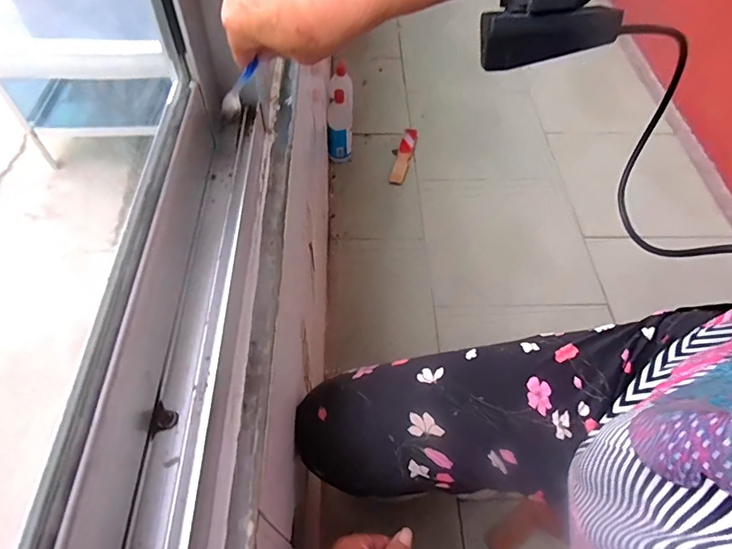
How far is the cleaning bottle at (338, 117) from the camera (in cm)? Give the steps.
Edge pixels: (340, 62), (339, 162)
Physical size ≈ 26.1 cm
Apparent size = √((340 − 339)² + (162 − 62)²) = 100 px
Focal length ≈ 470 px
Distance from the camera = focal length × physical size ÷ apparent size = 470 × 26.1 ÷ 100 = 122.7 cm
